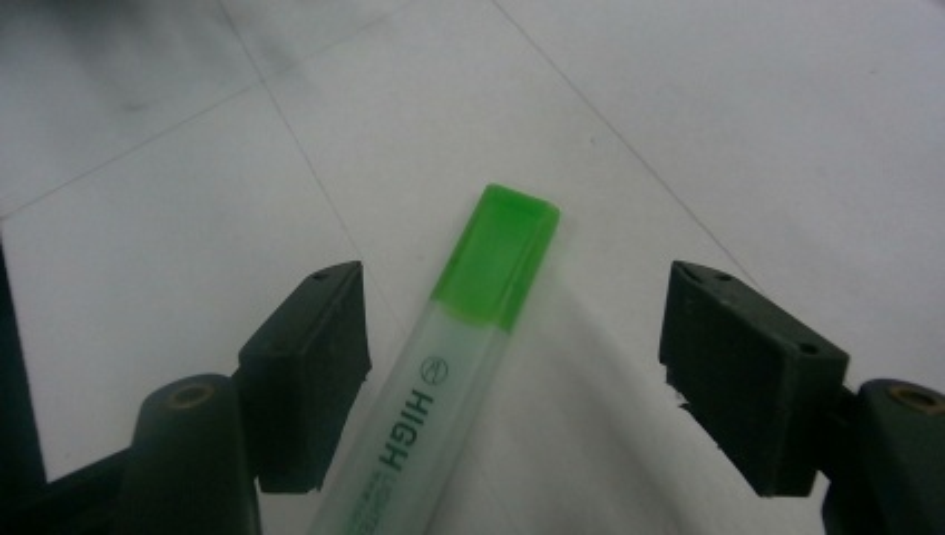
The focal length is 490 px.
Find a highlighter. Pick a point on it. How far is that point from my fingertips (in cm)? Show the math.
Where the fingertips would meet: pixel (510, 295), depth: about 11.2 cm
Highlighter: pixel (466, 333), depth: about 12.5 cm
Forward = object depth - fingertip depth = 12.5 - 11.2 = 1.3 cm
Right of the fingertips: about -1.0 cm
Down from the fingertips: about 1.1 cm
Straight-line distance = sqrt(forward^2 + right^2 + down^2) = sqrt(1.3^2 + (-1.0)^2 + 1.1^2) = 2.0 cm
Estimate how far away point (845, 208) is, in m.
0.142
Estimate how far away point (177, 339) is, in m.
0.148
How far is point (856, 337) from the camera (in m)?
0.129
